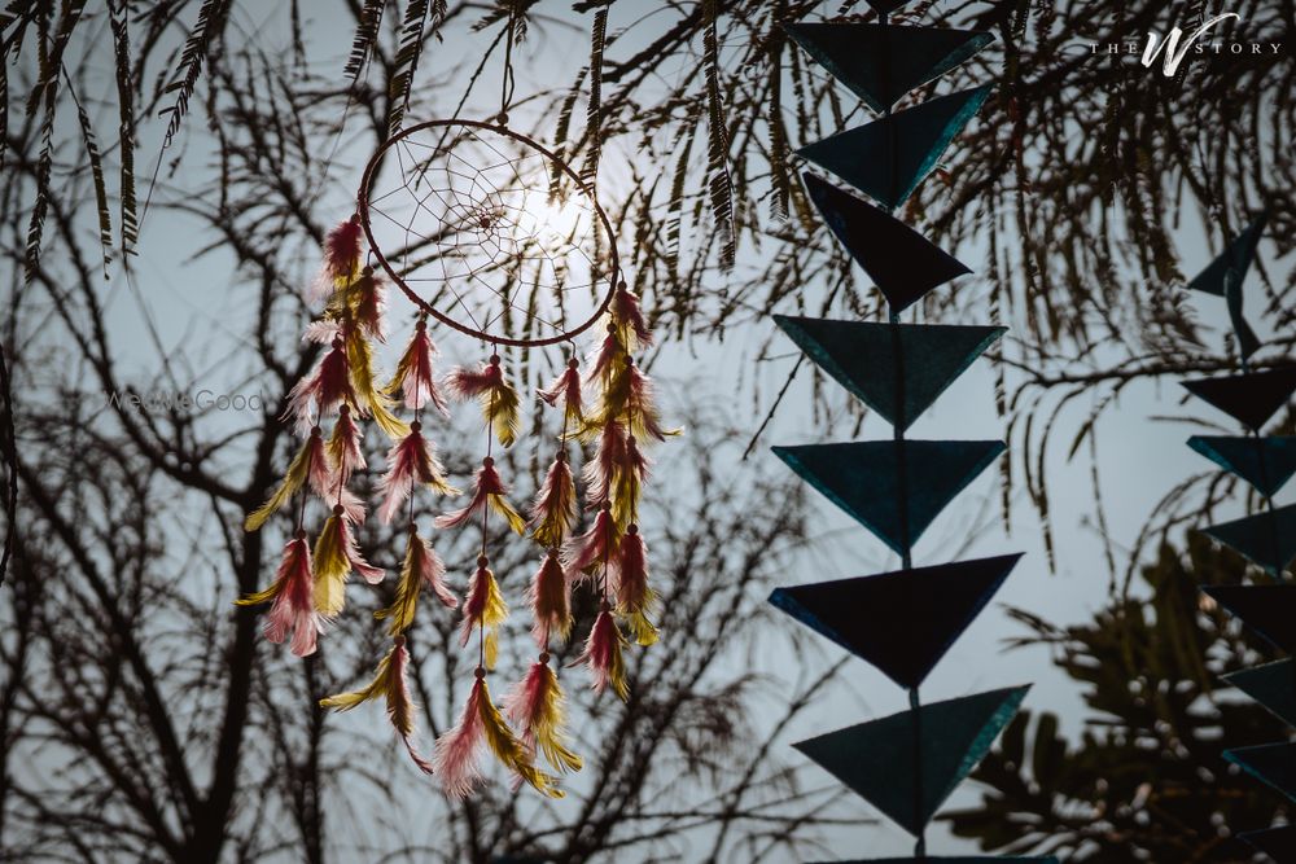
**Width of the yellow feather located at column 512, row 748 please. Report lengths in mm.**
20 mm

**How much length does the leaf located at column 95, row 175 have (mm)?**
133 mm

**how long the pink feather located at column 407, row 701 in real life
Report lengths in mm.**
95 mm

